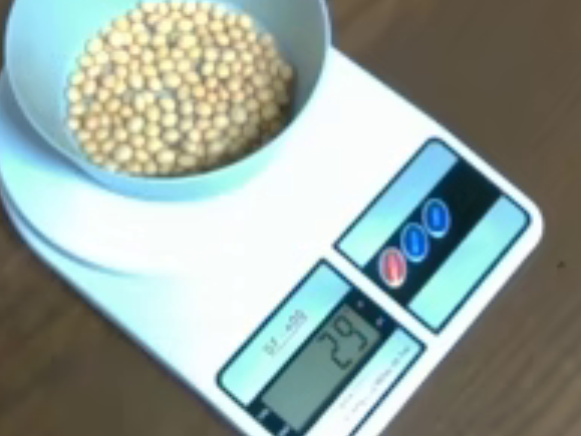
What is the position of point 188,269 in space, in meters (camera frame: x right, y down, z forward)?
(-0.041, 0.021, 0.389)

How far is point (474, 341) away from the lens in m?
0.410

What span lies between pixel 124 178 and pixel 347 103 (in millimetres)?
115

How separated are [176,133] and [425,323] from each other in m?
0.126

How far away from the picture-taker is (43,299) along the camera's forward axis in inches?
16.30

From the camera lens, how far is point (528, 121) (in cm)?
45.4

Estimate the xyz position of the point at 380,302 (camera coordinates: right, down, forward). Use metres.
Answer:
(0.036, 0.035, 0.398)

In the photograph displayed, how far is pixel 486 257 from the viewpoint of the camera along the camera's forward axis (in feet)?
1.345

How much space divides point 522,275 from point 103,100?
0.625ft

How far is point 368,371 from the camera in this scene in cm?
38.8

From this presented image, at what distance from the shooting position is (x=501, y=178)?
1.380 feet

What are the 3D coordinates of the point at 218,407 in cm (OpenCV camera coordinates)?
(-2.8, 7.4, 37.6)

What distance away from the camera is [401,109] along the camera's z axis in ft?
1.408

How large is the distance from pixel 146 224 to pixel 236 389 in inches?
2.92

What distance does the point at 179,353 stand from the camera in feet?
1.257

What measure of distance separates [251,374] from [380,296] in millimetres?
62

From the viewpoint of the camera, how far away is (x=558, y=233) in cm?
43.2

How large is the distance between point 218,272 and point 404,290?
76mm
